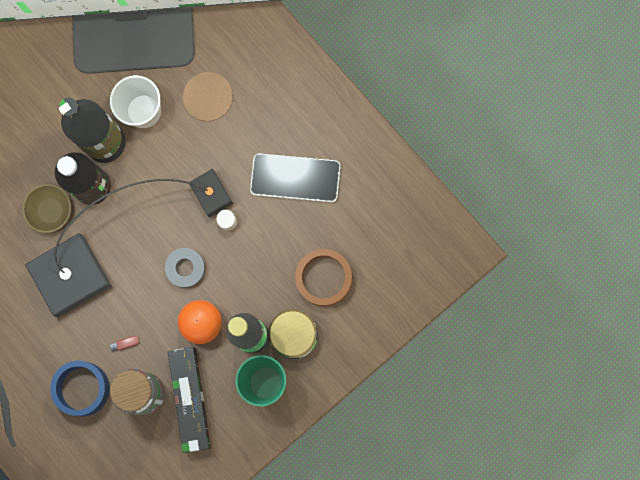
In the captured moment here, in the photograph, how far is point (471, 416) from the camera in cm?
358.9

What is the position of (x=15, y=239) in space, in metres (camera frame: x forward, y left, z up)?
(2.849, 0.547, 0.001)

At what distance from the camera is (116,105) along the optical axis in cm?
280.2

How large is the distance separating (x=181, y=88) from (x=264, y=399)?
582mm

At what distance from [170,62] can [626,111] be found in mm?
1260

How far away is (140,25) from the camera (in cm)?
287.6

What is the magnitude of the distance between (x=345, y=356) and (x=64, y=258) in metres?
0.524

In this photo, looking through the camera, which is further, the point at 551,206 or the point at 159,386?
the point at 551,206

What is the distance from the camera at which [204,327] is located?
2.739 m

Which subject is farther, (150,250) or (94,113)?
(150,250)

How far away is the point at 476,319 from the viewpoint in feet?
11.867

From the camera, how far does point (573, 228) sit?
11.912 feet

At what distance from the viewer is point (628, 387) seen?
3.576 meters

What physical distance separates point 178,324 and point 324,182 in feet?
1.184

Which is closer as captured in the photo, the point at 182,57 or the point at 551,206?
the point at 182,57

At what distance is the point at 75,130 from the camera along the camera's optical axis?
8.668 ft

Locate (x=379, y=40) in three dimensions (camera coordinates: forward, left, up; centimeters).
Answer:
(371.7, -13.9, 46.7)
